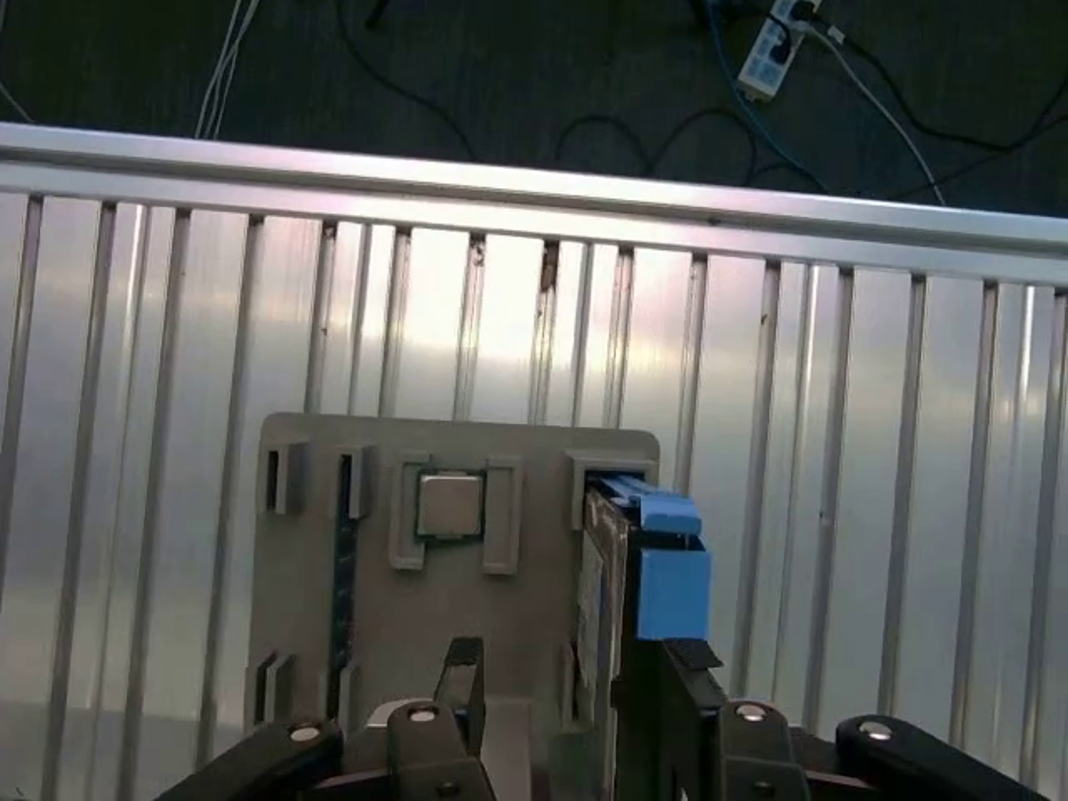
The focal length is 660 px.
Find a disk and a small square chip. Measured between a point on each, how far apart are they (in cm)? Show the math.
Disk: at (608, 566), depth: about 22.4 cm
Small square chip: at (449, 501), depth: about 33.3 cm
Gap in the image plane: about 6.7 cm
Depth gap = 33.3 - 22.4 = 10.9 cm
Total distance = sqrt(gap in the image plane^2 + depth gap^2) = sqrt(6.7^2 + 10.9^2) = 12.8 cm
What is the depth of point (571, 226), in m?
0.355
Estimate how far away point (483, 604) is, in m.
0.340
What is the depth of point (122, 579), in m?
0.348
